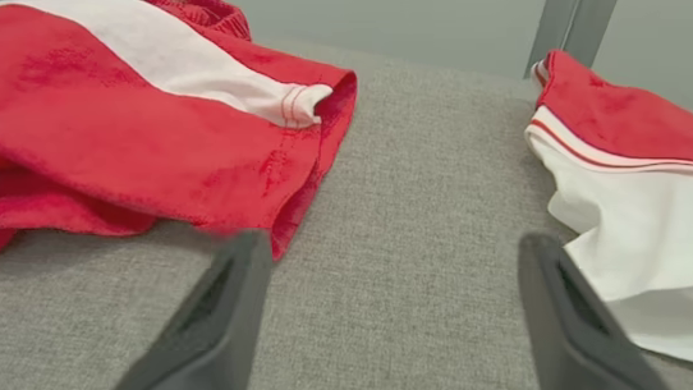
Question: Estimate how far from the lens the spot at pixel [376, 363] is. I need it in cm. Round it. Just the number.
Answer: 20

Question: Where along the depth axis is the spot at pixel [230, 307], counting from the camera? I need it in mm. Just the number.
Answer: 87

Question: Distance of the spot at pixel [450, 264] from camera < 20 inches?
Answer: Yes.

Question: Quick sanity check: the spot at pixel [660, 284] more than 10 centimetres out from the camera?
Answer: Yes.

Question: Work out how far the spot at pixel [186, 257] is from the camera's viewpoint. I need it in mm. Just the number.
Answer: 225

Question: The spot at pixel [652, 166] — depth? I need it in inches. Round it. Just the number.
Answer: 10

